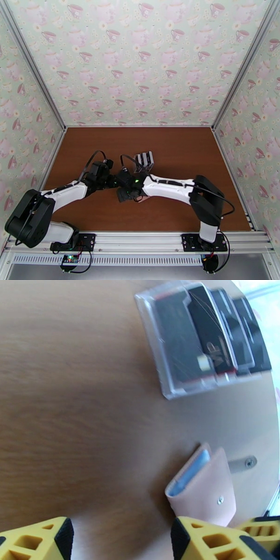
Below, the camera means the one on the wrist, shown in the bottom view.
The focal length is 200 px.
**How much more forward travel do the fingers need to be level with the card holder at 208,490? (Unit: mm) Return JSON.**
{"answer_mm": 62}

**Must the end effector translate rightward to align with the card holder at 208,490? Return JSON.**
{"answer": true}

